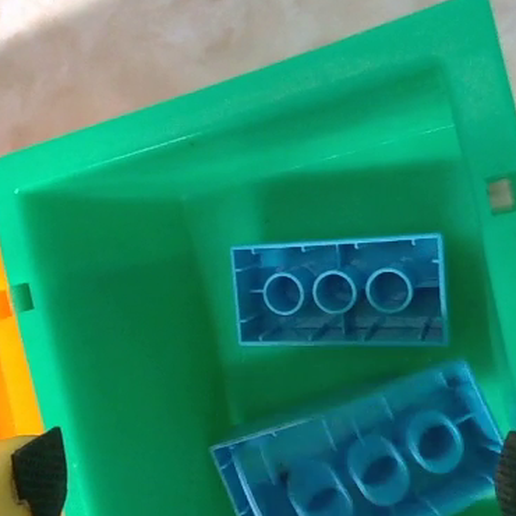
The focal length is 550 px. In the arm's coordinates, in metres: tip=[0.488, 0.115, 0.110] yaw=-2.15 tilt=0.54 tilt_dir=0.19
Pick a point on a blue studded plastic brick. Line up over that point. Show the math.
Blue studded plastic brick: at (368, 290)
Spot straight below the gripper: (386, 344)
Gap right in the image ≈ -0.001 m
Gap up in the image ≈ 0.021 m
Image right, in the arm's axes = (cos(yaw), sin(yaw)) = (cos(-2.15), sin(-2.15)) = (-0.547, -0.837)
Image up, in the arm's axes = (-sin(yaw), cos(yaw)) = (0.837, -0.547)
Move = gap right × image right + gap up × image up = -0.001 × (-0.547, -0.837) + 0.021 × (0.837, -0.547) = (0.018, -0.011) m
New position = tip + move = (0.488, 0.115) + (0.018, -0.011) = (0.506, 0.104) m
Length of the move = √(0.018² + (-0.011)²) = 0.021 m
Lined up to begin with (within 0.02 m)? 0.021 ≥ 0.02, so no
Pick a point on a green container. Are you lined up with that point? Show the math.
Green container: at (122, 207)
Spot straight below the gripper: (386, 344)
Gap right in the image ≈ -0.074 m
Gap up in the image ≈ 0.044 m
Image right, in the arm's axes = (cos(yaw), sin(yaw)) = (cos(-2.15), sin(-2.15)) = (-0.547, -0.837)
Image up, in the arm's axes = (-sin(yaw), cos(yaw)) = (0.837, -0.547)
Move = gap right × image right + gap up × image up = -0.074 × (-0.547, -0.837) + 0.044 × (0.837, -0.547) = (0.077, 0.038) m
New position = tip + move = (0.488, 0.115) + (0.077, 0.038) = (0.565, 0.153) m
Length of the move = √(0.077² + 0.038²) = 0.086 m
Lined up (within 0.02 m)? 0.086 ≥ 0.02, so no
